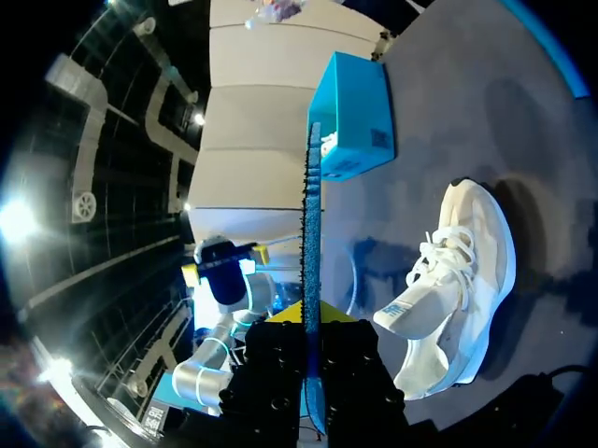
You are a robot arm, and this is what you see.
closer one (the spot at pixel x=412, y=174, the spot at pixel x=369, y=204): the spot at pixel x=412, y=174
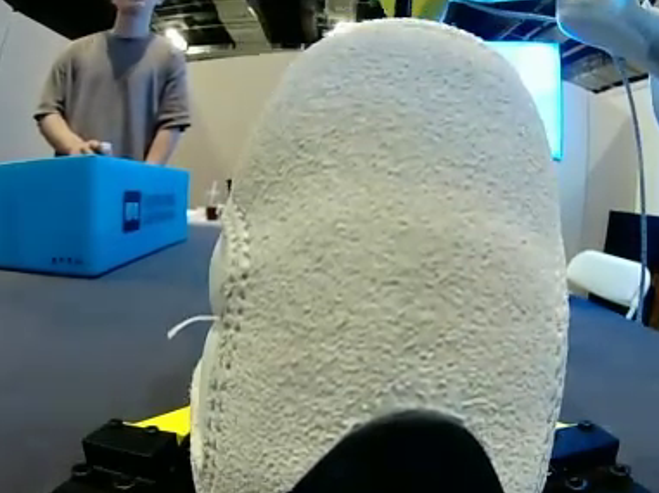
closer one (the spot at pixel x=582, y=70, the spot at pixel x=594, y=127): the spot at pixel x=594, y=127
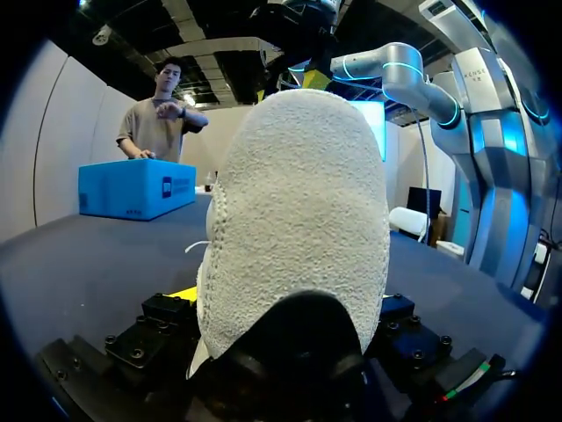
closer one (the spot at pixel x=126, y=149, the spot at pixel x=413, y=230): the spot at pixel x=126, y=149
